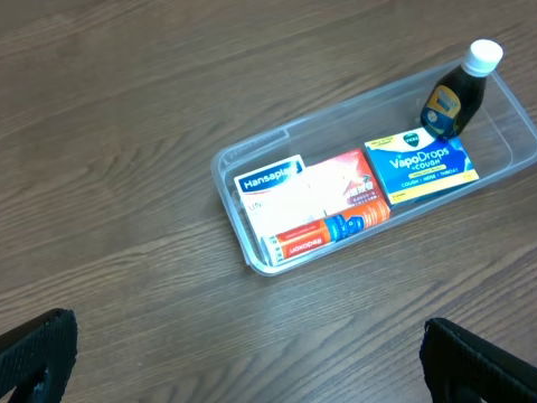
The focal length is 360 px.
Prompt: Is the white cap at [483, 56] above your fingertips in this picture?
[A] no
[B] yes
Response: B

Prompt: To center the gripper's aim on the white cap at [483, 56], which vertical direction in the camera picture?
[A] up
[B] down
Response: A

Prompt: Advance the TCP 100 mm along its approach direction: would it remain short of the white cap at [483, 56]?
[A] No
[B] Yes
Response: B

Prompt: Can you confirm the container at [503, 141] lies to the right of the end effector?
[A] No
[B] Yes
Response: B

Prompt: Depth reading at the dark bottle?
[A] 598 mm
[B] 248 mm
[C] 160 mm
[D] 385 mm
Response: D

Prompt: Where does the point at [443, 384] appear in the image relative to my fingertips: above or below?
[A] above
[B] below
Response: B

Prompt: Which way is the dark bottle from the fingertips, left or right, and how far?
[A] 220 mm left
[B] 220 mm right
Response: B

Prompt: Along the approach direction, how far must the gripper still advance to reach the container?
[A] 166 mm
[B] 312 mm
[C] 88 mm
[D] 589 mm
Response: B

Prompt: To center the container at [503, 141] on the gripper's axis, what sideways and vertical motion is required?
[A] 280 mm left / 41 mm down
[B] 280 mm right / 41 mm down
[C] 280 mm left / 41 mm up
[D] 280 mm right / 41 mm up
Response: B

